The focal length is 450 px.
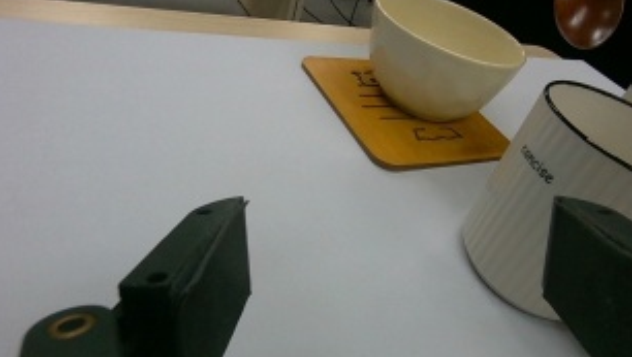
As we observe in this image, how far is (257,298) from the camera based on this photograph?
19.0cm

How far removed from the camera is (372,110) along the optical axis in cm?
33.0

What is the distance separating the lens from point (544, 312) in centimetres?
21.2

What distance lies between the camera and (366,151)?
0.957 ft

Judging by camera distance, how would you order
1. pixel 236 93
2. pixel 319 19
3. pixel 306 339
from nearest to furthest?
pixel 306 339 < pixel 236 93 < pixel 319 19

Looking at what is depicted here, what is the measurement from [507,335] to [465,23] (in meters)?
0.27

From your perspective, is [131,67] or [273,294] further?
[131,67]

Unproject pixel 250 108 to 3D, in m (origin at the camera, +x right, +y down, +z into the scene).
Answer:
(-0.041, -0.046, 0.298)

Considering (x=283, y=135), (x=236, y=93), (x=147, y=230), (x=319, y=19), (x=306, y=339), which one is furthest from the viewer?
(x=319, y=19)

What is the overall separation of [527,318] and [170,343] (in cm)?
20.3

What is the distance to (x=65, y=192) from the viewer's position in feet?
0.68

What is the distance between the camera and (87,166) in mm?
224

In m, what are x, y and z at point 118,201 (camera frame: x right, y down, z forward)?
(-0.089, 0.010, 0.212)

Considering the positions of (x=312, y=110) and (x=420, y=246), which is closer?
(x=420, y=246)

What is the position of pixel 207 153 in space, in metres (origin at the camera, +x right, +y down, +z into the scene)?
(-0.059, -0.013, 0.252)

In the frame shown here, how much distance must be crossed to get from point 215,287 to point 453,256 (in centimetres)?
18.4

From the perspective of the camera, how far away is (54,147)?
0.23 m

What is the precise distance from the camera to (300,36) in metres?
0.46

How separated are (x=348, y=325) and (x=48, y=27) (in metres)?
0.27

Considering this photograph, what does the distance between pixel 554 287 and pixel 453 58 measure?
21.7cm

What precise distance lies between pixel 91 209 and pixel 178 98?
104 mm

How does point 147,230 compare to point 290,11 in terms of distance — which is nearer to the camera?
point 147,230

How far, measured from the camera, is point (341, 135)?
0.30 metres
